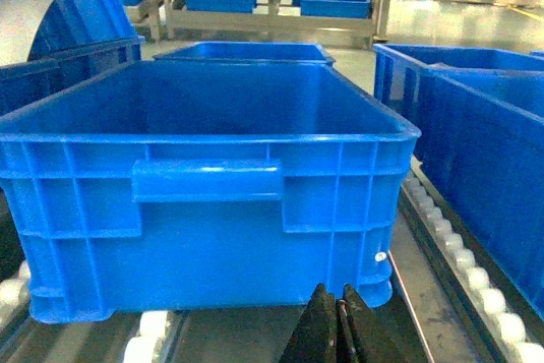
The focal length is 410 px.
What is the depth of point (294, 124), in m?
0.71
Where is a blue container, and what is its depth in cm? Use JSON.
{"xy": [251, 199], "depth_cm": 29.0}
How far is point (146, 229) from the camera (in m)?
0.31
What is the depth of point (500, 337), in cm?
36.3
